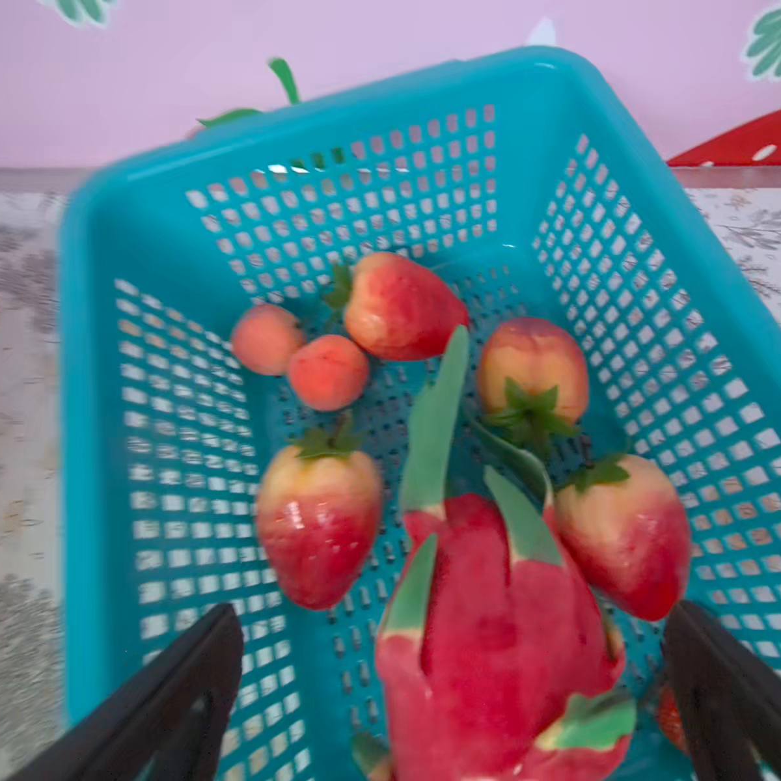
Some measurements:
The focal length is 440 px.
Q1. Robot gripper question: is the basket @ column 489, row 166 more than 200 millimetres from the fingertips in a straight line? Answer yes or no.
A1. yes

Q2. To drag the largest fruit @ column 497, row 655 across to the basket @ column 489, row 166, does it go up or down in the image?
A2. up

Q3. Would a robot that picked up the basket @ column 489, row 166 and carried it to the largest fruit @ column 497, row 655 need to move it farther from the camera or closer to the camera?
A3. closer

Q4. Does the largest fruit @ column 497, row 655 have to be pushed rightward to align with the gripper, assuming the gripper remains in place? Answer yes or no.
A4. no

